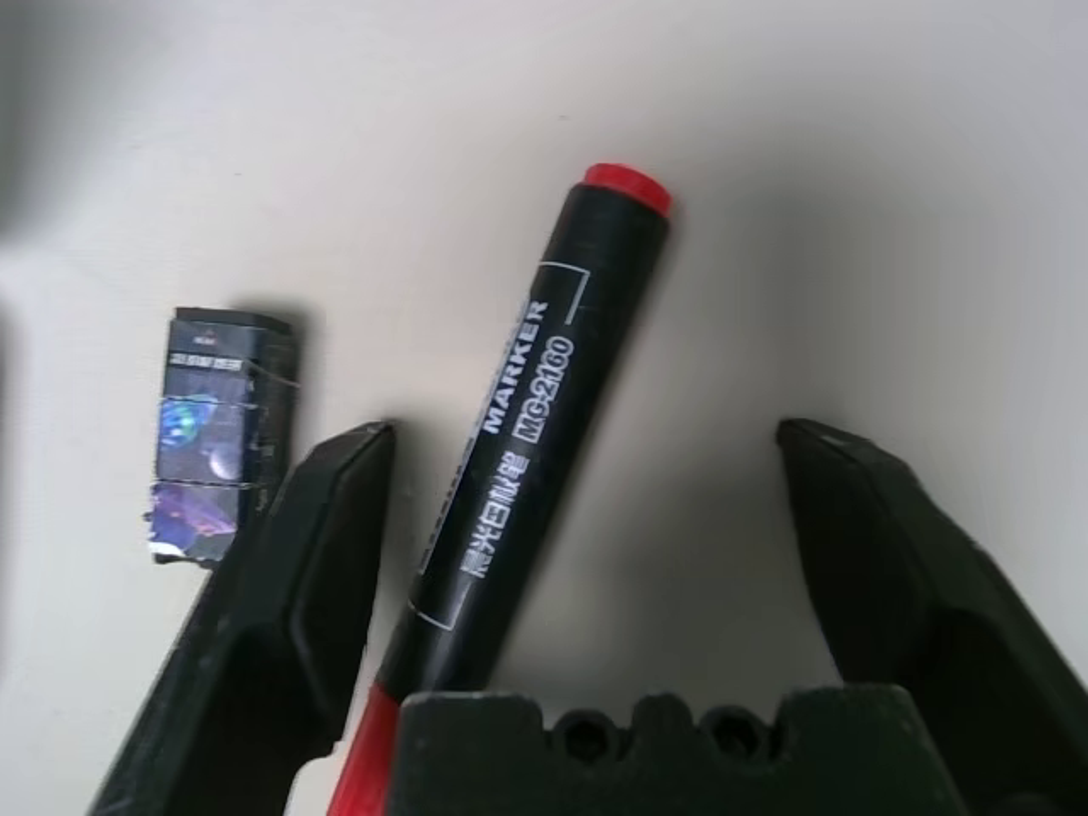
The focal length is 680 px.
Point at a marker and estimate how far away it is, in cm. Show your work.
Position in the image: (606, 242)
Opposite edges: (454, 481), (549, 519)
Size in pixels = √((549 - 454)² + (519 - 481)²) = 102 px
Physical size ≈ 1.7 cm
Distance = focal length · physical size / size in pixels = 680 · 1.7 / 102 = 11.3 cm
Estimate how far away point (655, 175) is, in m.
0.118
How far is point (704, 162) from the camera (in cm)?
11.7
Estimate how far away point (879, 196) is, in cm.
11.6
